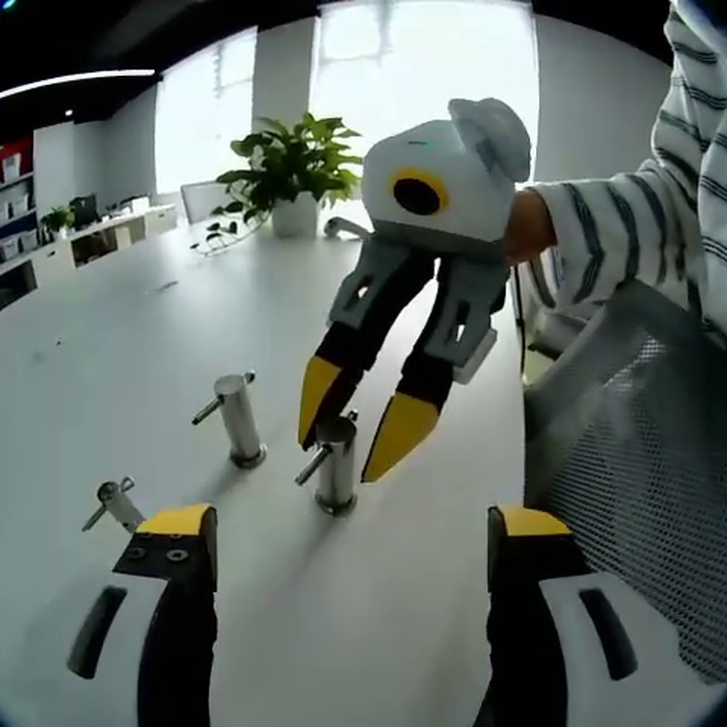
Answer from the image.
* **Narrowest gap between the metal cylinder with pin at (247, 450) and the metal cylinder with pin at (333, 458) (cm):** 4.3 centimetres
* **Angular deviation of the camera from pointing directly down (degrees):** 56°
